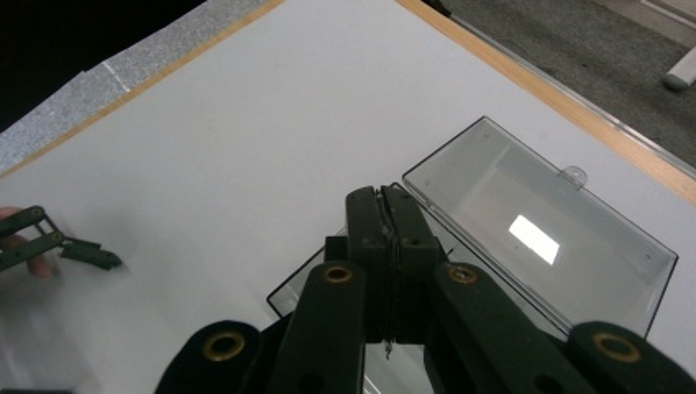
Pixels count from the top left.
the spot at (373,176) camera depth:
0.316 meters
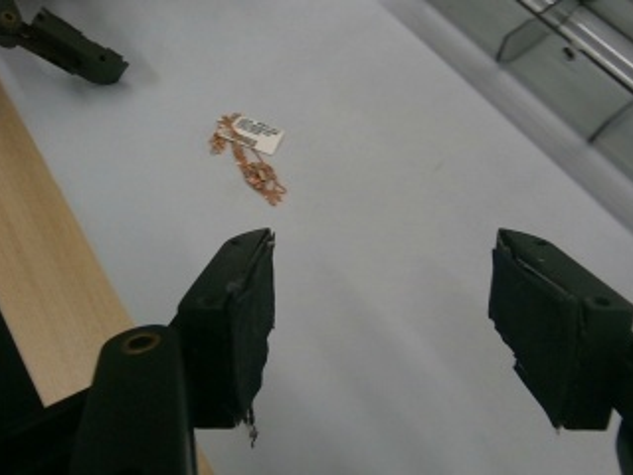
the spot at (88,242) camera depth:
0.205 meters
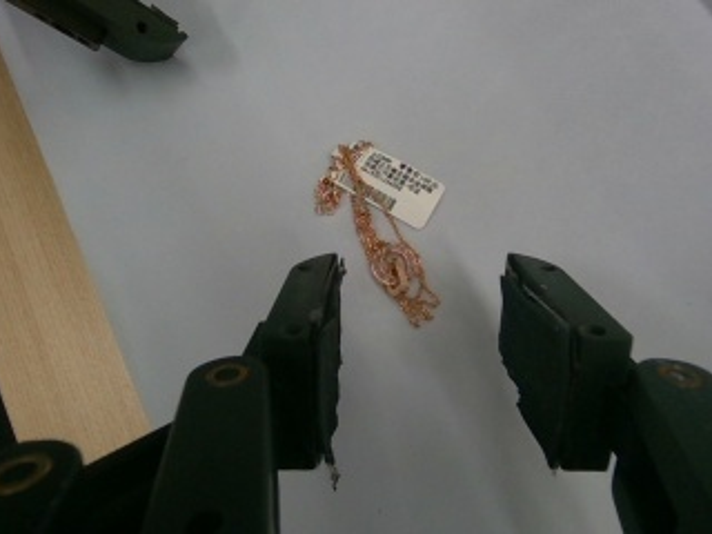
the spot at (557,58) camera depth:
0.136 meters
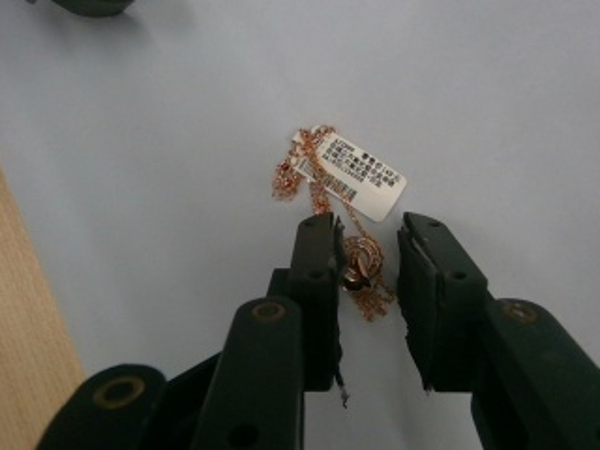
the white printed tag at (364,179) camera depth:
0.113 meters
